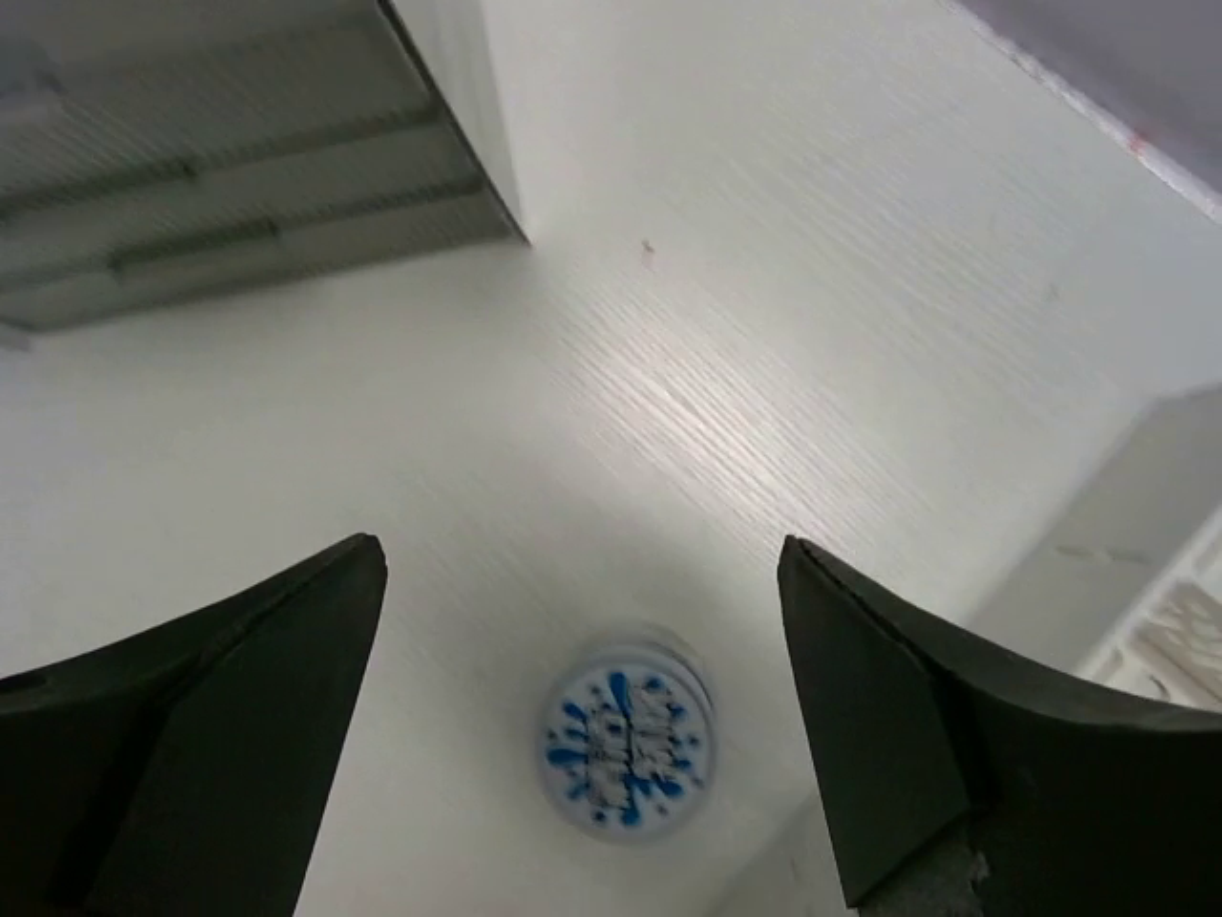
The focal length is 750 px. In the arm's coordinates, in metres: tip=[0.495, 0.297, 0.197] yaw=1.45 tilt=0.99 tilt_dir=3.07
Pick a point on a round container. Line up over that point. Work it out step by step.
Round container: at (625, 730)
Going straight down, the gripper lands at: (630, 549)
Error right in the image: about 0.002 m
Error up in the image: about -0.061 m
Image right, in the arm's axes = (cos(yaw), sin(yaw)) = (cos(1.45), sin(1.45)) = (0.121, 0.993)
Image up, in the arm's axes = (-sin(yaw), cos(yaw)) = (-0.993, 0.121)
Move = error right * image right + error up * image up = 0.002 * (0.121, 0.993) + (-0.061) * (-0.993, 0.121) = (0.061, -0.005) m
Target = tip + move = (0.495, 0.297) + (0.061, -0.005) = (0.556, 0.292) m
Distance to move = sqrt(0.061^2 + (-0.005)^2) = 0.061 m
Lined up already (within 0.02 m)? 0.061 >= 0.02, so no
